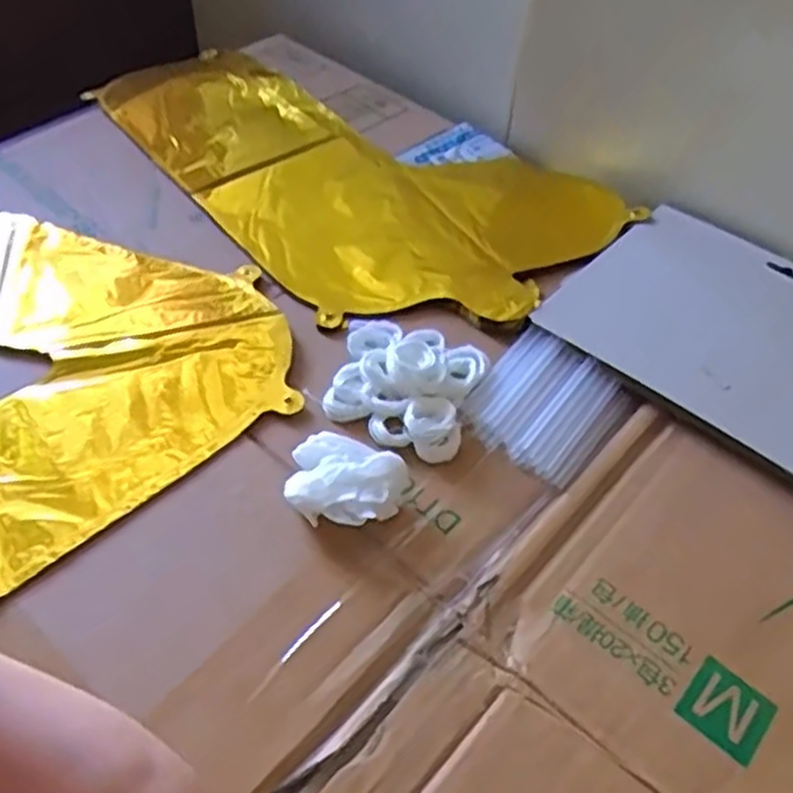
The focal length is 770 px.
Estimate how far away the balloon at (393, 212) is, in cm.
57.2
